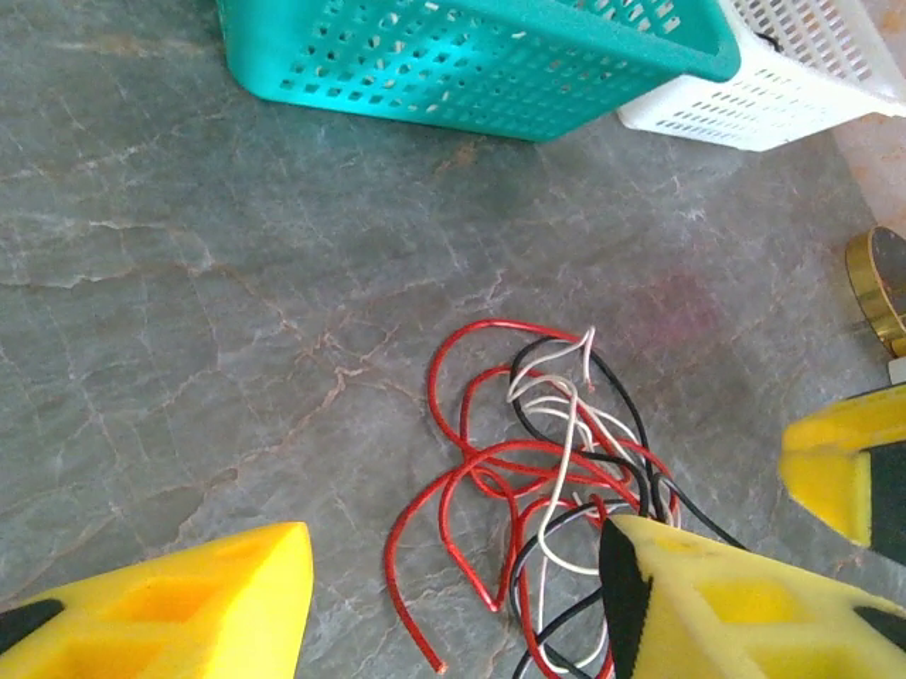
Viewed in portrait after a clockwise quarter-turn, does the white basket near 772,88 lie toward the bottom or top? Bottom.
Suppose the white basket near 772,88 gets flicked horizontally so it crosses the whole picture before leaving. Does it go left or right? Left.
